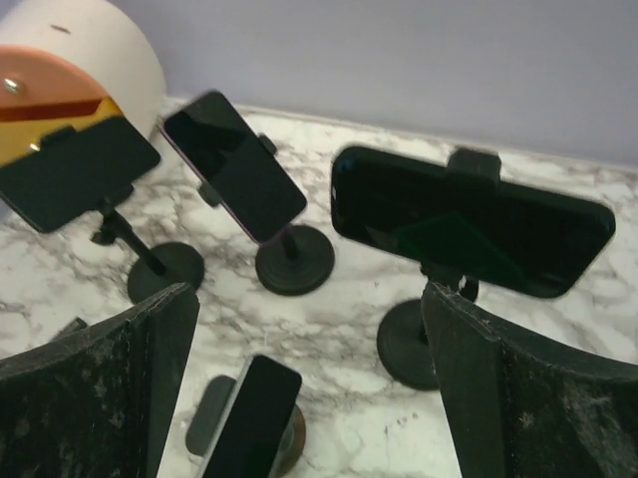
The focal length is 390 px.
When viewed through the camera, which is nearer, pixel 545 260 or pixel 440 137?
pixel 545 260

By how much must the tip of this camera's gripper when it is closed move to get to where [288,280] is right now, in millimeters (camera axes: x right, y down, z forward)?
(-39, 32, 376)

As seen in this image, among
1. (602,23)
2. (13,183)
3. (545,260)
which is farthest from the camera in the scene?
(602,23)

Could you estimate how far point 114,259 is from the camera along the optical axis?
1.961 ft

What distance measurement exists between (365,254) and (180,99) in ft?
1.800

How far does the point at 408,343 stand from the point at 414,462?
12.4cm

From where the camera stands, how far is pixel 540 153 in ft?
2.018

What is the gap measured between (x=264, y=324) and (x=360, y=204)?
1.030 ft

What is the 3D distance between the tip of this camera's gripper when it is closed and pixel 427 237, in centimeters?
11.5

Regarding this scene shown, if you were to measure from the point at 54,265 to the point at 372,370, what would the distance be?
0.514m

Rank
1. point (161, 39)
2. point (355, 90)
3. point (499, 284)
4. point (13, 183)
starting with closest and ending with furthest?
1. point (499, 284)
2. point (13, 183)
3. point (355, 90)
4. point (161, 39)

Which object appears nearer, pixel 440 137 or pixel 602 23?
pixel 602 23

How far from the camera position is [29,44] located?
48.7cm

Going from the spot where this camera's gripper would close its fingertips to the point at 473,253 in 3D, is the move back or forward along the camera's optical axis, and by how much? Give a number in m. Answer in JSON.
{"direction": "forward", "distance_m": 0.082}

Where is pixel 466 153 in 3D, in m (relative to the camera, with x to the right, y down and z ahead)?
(0.076, -0.046, 0.205)

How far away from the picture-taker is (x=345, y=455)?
41.5 cm

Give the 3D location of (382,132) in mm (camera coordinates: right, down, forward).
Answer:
(105, -191, 682)

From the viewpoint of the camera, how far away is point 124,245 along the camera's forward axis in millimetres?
611

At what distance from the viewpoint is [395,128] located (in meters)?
0.687

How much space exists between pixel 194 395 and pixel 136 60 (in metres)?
0.505

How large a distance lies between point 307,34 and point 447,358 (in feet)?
1.961

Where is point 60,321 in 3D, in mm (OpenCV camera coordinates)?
(-372, 113, 549)

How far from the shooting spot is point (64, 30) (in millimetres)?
520

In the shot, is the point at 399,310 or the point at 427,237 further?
the point at 399,310

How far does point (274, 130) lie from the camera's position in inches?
28.32

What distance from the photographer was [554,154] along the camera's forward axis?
611 millimetres

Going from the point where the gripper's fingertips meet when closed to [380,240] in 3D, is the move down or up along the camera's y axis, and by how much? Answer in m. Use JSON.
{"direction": "up", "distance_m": 0.020}
